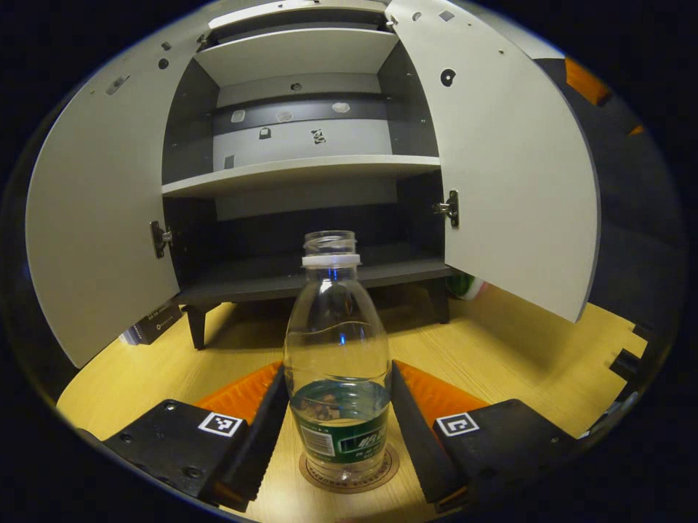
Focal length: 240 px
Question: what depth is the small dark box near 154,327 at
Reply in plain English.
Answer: The small dark box near 154,327 lies at roughly 14.5 in from the camera.

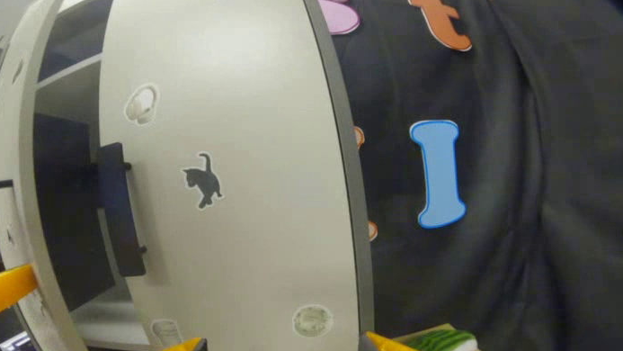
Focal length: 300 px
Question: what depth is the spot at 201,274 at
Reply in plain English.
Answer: The spot at 201,274 lies at roughly 10.0 in from the camera.

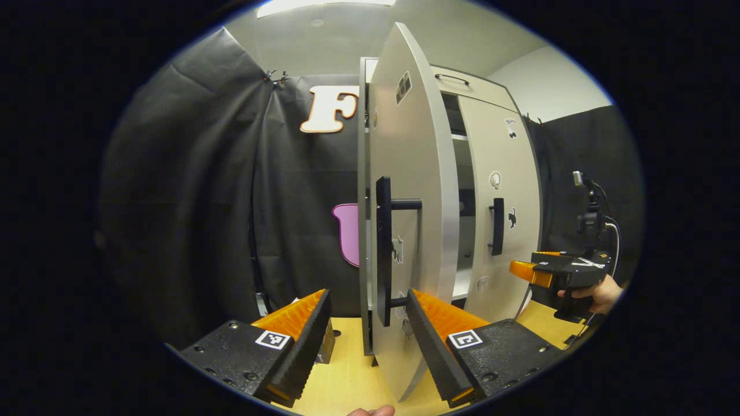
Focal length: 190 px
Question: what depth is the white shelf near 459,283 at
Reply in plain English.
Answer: The white shelf near 459,283 lies at roughly 18.3 in from the camera.

